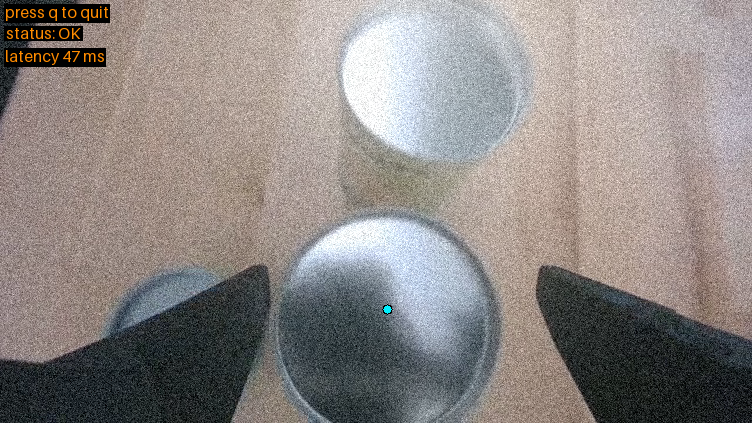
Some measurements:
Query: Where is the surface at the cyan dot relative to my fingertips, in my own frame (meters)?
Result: left by 0.007m, down by 0.009m, back by 0.001m
